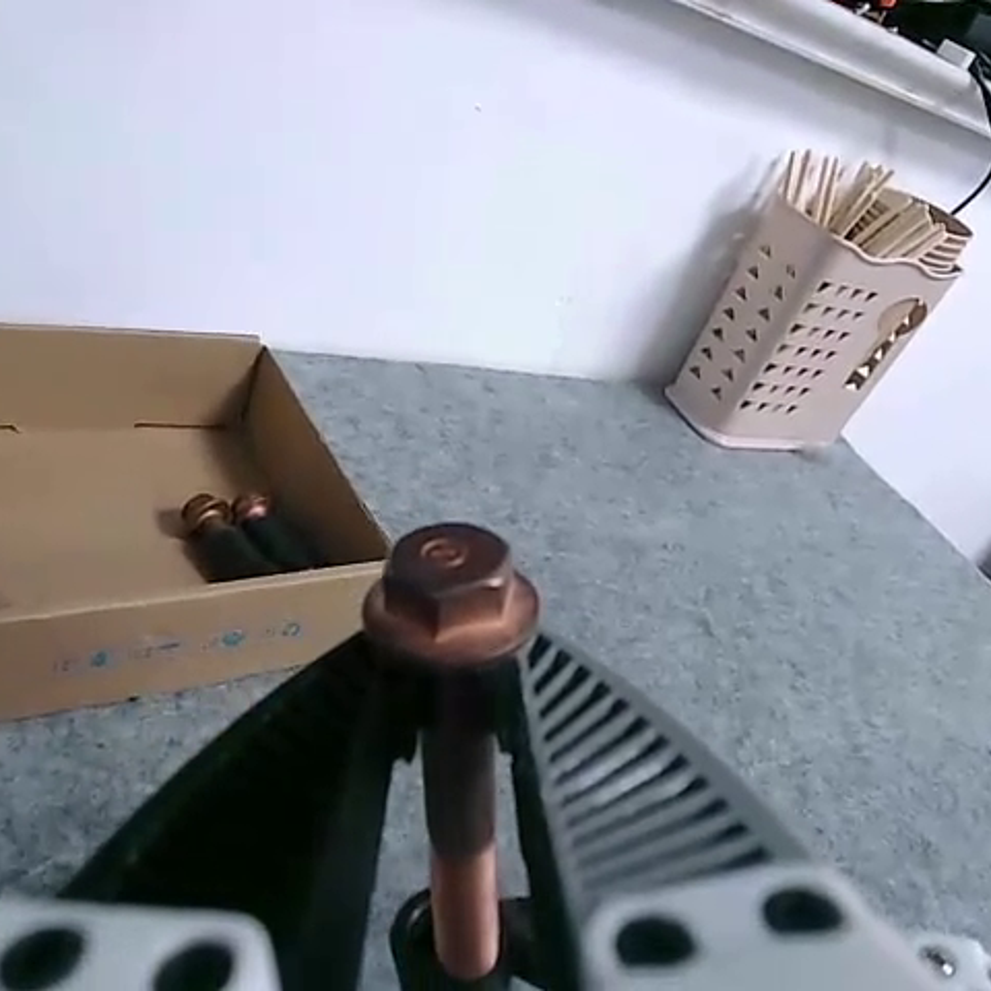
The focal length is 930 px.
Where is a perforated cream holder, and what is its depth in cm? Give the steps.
Pixel: (822, 321)
Opposite edges: (718, 442), (892, 186)
Span in the image = √((892 - 718)² + (442 - 186)²) = 310 px
Actual span ≈ 19.3 cm
Depth = focal length × actual span / span in the image = 930 × 19.3 / 310 = 57.9 cm
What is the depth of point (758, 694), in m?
0.449
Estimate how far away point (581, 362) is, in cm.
63.4
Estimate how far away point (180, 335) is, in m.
0.401
